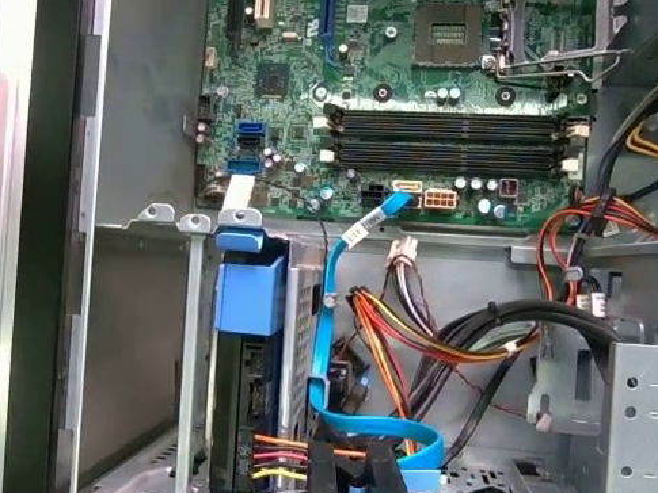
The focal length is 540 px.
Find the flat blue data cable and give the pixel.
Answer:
(323, 331)

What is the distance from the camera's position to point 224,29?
0.357 metres

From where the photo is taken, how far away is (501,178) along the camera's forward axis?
329mm

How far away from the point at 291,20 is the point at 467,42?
0.114 m

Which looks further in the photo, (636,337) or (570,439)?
(570,439)

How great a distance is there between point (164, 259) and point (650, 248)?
25.5 centimetres

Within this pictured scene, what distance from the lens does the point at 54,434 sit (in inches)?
7.85

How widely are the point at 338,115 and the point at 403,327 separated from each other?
137mm

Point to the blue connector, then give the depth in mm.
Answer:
[357, 492], 135 mm

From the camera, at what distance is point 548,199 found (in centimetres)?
32.7

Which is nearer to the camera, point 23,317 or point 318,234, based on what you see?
point 23,317

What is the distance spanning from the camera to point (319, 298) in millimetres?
278

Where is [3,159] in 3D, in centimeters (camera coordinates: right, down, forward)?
(-24.3, -6.5, 39.4)

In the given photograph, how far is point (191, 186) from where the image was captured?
36.0 centimetres

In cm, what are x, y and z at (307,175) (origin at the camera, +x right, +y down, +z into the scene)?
(-1.4, -4.6, 34.6)

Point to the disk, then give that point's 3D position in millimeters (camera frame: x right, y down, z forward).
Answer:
(240,413), at (-35, 66, 209)

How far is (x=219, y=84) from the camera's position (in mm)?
356

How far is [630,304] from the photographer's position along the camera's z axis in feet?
0.833

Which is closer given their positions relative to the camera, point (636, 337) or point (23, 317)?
point (23, 317)

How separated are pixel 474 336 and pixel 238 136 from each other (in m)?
0.193
